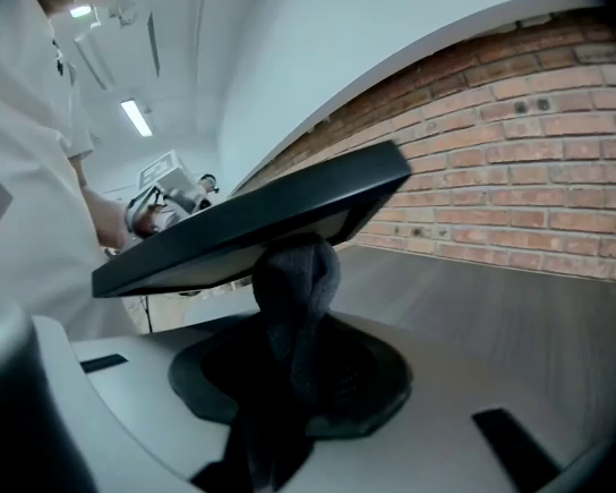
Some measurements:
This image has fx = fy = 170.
Taking depth into account, what's the distance between the dark grey cloth at (293, 283) and pixel (415, 175)?
67.0 centimetres
What's the distance from my viewpoint to the dark grey cloth at (293, 283)?
9.0 centimetres
Is pixel (378, 303) less than 27 centimetres from the camera?
No
camera to pixel (452, 185) distance pls
44.9 centimetres
Any idea how far pixel (378, 303) is from pixel (452, 185)?
44.7 centimetres
From this vantage point, how far off is pixel (403, 91)?
44.2 centimetres
